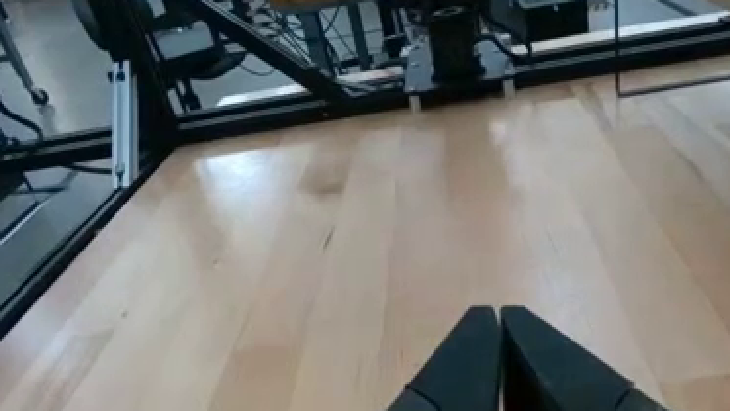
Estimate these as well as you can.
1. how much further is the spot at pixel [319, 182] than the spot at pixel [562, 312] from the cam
24.8 cm
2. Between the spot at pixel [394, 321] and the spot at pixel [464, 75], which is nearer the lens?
The spot at pixel [394, 321]
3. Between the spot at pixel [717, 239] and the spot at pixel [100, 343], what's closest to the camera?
The spot at pixel [717, 239]
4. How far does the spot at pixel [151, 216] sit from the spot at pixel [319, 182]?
16.1 cm
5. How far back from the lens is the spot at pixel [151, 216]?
61.9 cm
